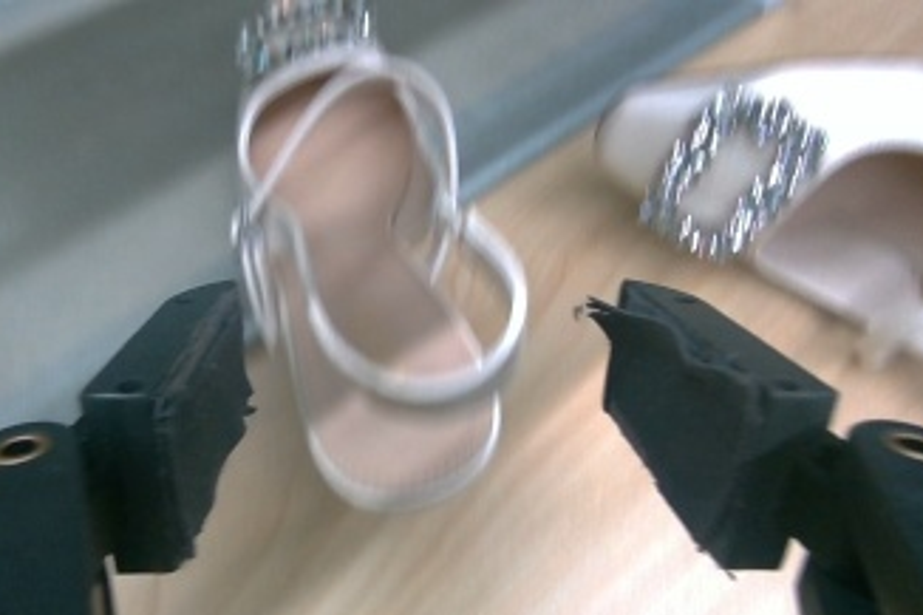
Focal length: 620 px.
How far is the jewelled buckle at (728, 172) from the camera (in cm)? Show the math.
Actual span ~ 4.1 cm
Opposite edges: (684, 136), (778, 214)
Span in pixels = sqrt((778 - 684)**2 + (214 - 136)**2) = 122 px
Distance from the camera = focal length * actual span / span in pixels = 620 * 4.1 / 122 = 20.8 cm
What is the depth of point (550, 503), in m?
0.21
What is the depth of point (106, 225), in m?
0.26
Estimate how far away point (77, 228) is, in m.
0.26
